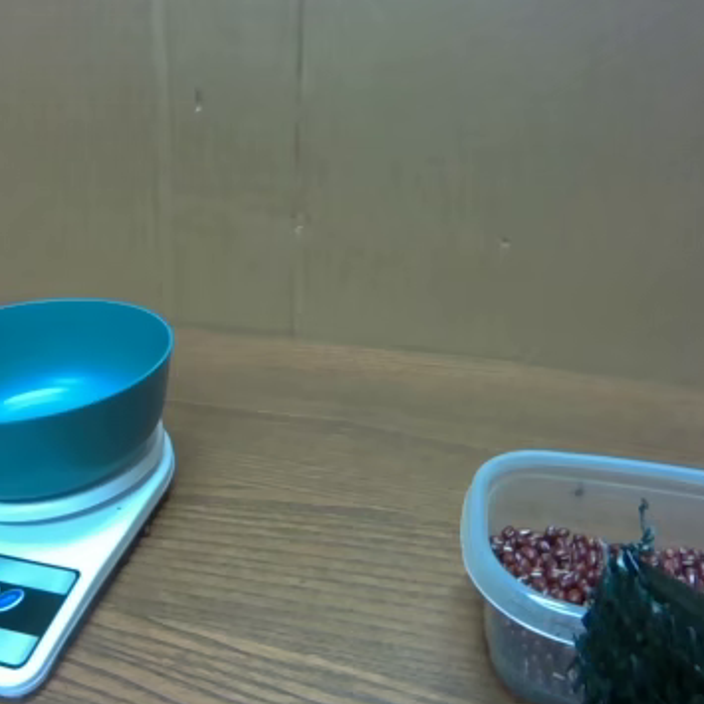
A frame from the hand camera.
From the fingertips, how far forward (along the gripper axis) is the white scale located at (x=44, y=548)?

Approximately 19.5 cm

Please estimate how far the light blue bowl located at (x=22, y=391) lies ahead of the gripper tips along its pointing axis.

Approximately 32.3 cm

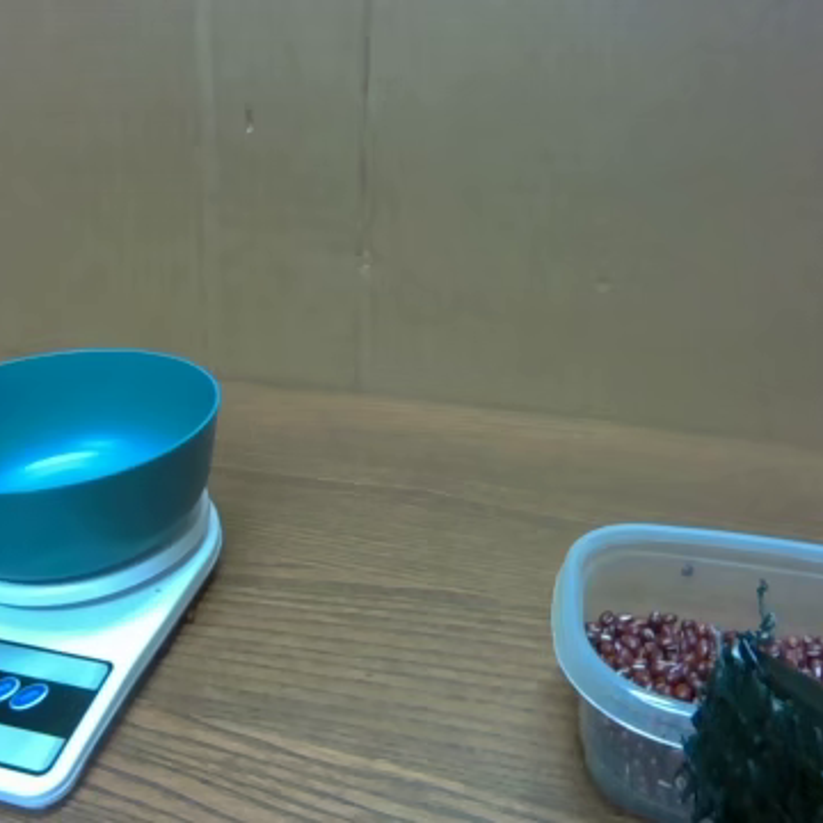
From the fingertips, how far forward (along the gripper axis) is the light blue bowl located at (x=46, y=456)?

Approximately 32.2 cm

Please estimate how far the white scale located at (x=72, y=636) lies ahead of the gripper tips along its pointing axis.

Approximately 19.5 cm

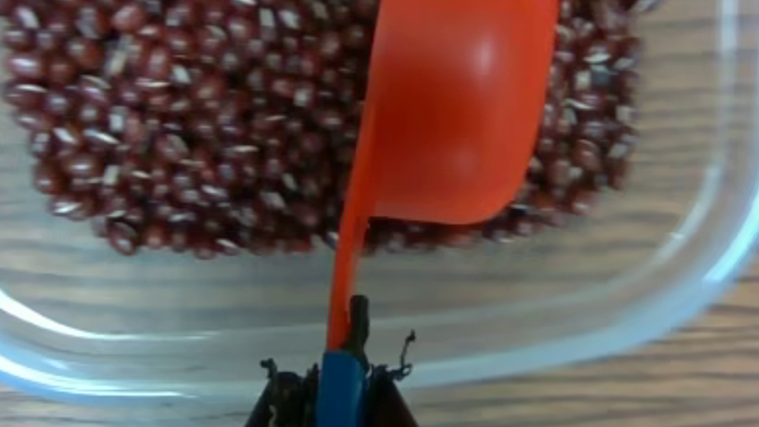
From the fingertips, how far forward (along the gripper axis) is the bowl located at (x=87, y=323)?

Approximately 7.3 cm

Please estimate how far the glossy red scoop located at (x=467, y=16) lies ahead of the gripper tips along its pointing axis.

Approximately 4.1 cm

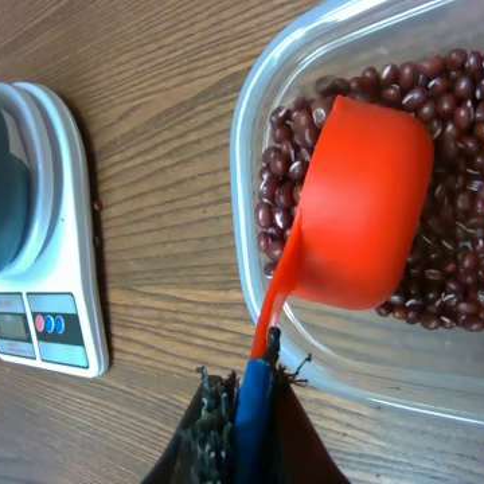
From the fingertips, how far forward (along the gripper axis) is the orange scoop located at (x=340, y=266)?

Approximately 3.1 cm

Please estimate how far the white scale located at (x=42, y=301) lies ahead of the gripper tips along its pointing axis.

Approximately 20.2 cm

